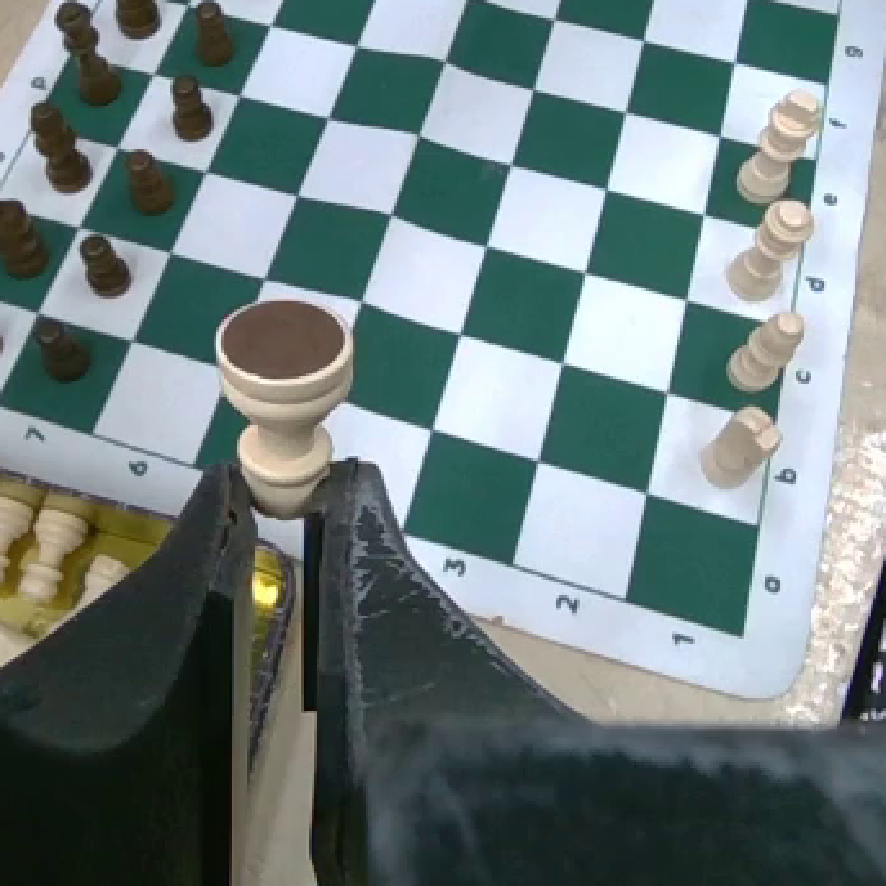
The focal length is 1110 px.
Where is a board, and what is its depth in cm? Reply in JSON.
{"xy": [503, 81], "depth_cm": 43.9}
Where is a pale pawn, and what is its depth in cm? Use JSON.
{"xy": [745, 441], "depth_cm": 33.9}
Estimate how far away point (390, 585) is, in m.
0.102
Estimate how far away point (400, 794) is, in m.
0.041
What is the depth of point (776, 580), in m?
0.352
